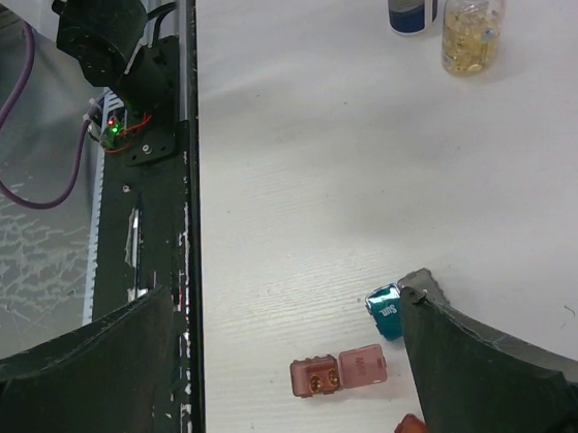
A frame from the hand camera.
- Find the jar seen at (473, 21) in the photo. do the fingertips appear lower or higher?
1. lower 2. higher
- 1. lower
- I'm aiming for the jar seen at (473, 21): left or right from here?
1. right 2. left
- 1. right
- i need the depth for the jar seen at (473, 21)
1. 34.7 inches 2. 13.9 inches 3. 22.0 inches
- 2. 13.9 inches
